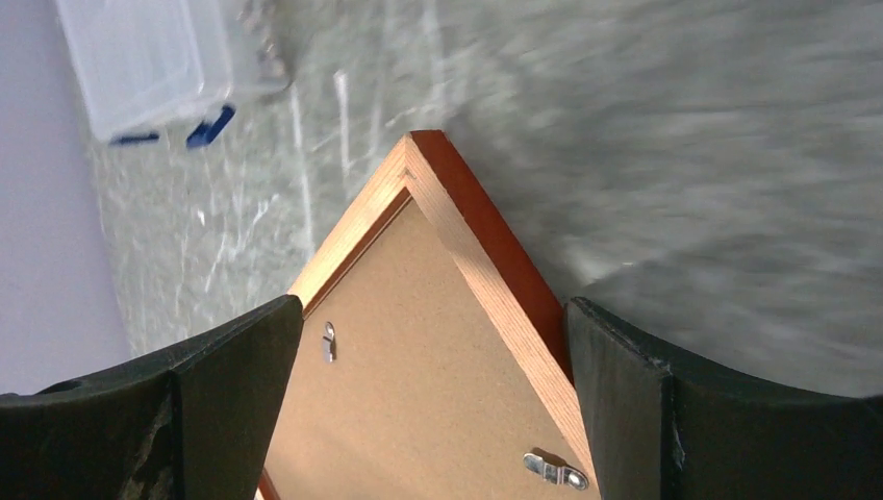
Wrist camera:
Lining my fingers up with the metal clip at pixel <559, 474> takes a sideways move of two inches right.
